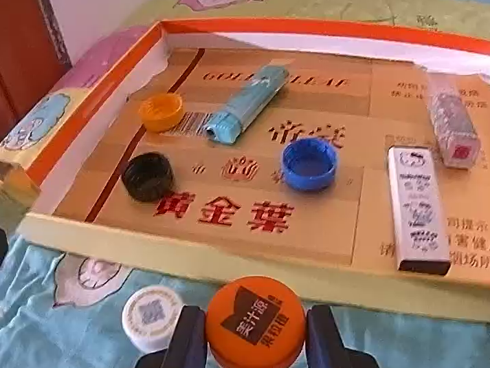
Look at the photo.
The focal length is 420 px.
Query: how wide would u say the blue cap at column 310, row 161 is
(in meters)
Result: I'd put it at 0.031 m.
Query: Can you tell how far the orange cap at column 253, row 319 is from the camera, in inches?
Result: Depth: 4.6 in.
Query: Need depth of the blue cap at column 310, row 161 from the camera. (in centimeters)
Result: The blue cap at column 310, row 161 sits about 24.0 cm away.
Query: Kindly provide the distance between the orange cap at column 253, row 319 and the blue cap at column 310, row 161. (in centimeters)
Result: It comes to 13.9 cm.
